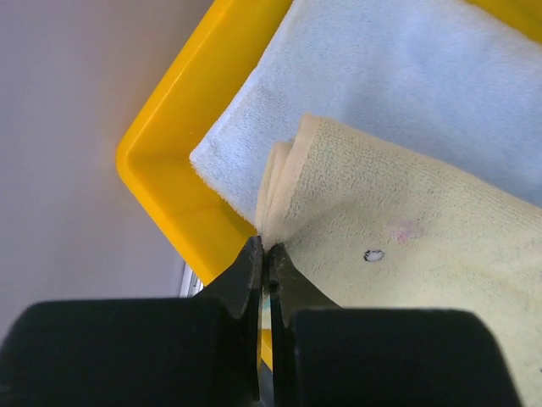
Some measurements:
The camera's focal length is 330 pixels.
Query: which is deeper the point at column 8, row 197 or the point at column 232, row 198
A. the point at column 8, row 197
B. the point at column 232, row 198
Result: B
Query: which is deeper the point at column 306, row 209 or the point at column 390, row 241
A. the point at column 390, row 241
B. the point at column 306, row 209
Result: A
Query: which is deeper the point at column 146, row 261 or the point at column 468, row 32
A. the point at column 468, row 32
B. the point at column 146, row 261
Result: B
